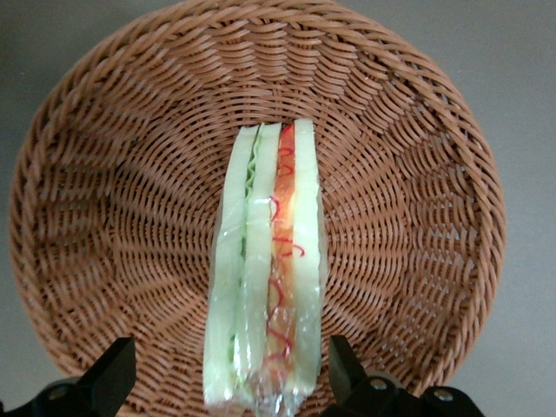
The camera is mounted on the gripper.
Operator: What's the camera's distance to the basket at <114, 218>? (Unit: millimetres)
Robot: ~237 mm.
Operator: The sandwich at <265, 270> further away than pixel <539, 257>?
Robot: No.
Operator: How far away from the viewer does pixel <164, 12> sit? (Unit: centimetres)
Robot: ~17.1 cm.
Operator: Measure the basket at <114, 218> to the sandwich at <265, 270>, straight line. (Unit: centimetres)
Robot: ~14.1 cm.
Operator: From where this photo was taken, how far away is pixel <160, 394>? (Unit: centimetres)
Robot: ~23.9 cm.
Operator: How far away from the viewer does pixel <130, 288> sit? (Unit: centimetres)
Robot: ~25.1 cm.
